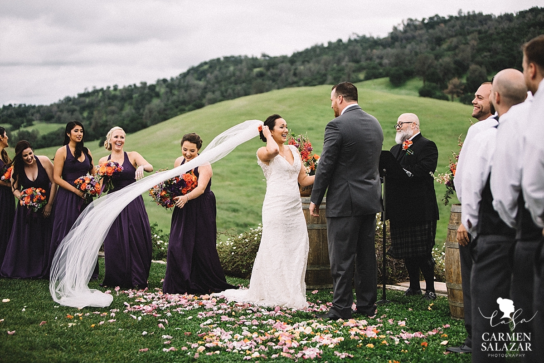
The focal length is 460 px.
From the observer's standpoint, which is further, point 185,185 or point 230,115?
point 230,115

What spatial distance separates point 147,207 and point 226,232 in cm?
920

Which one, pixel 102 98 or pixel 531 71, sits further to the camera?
pixel 102 98

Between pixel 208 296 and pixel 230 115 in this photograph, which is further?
pixel 230 115

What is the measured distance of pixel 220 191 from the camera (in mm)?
21391

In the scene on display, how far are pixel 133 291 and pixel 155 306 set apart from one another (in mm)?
1145

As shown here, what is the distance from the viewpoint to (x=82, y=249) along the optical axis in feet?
20.1

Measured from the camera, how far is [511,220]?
287cm

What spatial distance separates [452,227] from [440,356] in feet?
5.17

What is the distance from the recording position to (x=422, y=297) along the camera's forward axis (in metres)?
6.48

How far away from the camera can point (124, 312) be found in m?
5.52

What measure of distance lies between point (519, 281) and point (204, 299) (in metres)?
4.49

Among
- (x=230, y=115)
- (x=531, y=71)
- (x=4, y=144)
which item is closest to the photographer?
(x=531, y=71)

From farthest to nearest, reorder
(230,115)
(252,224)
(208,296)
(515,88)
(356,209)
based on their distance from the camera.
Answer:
1. (230,115)
2. (252,224)
3. (208,296)
4. (356,209)
5. (515,88)

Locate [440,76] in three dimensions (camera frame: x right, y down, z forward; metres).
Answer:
(15.64, -9.68, 42.41)

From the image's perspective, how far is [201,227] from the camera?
7.06 meters

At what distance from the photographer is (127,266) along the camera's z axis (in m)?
7.18

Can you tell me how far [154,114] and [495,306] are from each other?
1649 inches

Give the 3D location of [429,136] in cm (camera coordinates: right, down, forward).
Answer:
(950, -273, 2770)

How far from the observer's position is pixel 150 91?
185 ft

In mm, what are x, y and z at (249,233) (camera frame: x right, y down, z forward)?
(-457, 1036, 9141)

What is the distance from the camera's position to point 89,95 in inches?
2108

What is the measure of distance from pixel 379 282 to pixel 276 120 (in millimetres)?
3341
